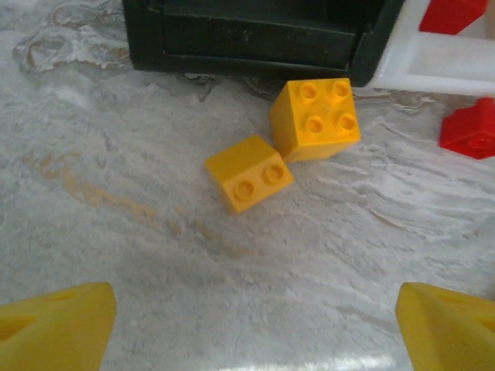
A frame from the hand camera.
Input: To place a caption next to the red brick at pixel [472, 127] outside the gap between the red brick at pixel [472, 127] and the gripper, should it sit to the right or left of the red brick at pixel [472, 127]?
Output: right
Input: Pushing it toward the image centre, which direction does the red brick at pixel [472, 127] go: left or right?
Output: left
